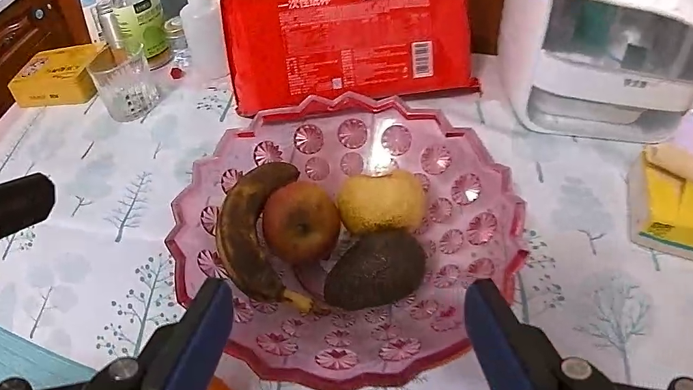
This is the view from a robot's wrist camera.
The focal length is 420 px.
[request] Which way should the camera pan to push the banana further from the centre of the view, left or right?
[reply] right
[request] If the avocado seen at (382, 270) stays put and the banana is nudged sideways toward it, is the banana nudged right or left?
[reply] right
